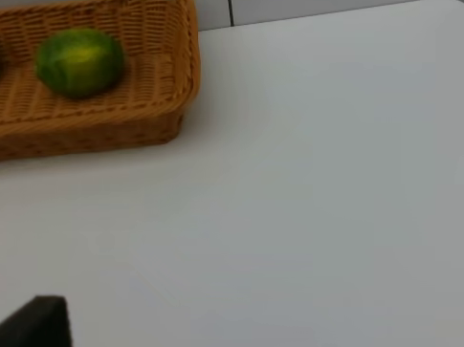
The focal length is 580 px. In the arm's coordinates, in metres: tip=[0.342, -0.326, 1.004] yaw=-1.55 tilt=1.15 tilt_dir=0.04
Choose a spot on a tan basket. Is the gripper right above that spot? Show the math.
Tan basket: pixel (12, 119)
Spot straight below the gripper: below the picture
Gap right in the picture ≈ -0.202 m
Gap up in the picture ≈ 0.314 m
Picture right, in the arm's axes = (cos(yaw), sin(yaw)) = (cos(-1.55), sin(-1.55)) = (0.021, -1.000)
Picture up, in the arm's axes = (-sin(yaw), cos(yaw)) = (1.000, 0.021)
Move = gap right · picture right + gap up · picture up = -0.202 · (0.021, -1.000) + 0.314 · (1.000, 0.021) = (0.310, 0.209) m
Goal = tip + move = (0.342, -0.326) + (0.310, 0.209) = (0.652, -0.117) m
Length of the move = √(0.310² + 0.209²) = 0.374 m
Lined up (within 0.02 m)? 0.374 ≥ 0.02, so no
